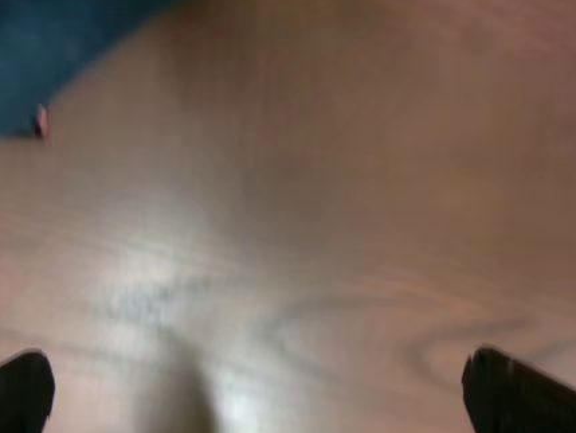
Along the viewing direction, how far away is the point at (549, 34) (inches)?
12.4 inches
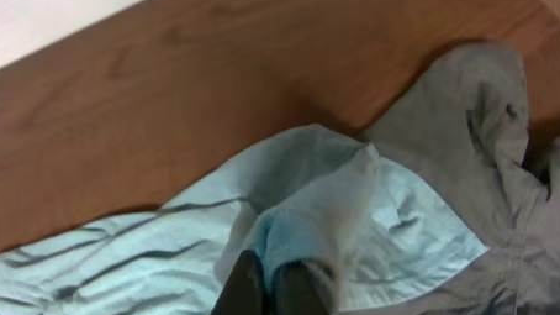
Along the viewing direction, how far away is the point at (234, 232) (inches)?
18.2 inches
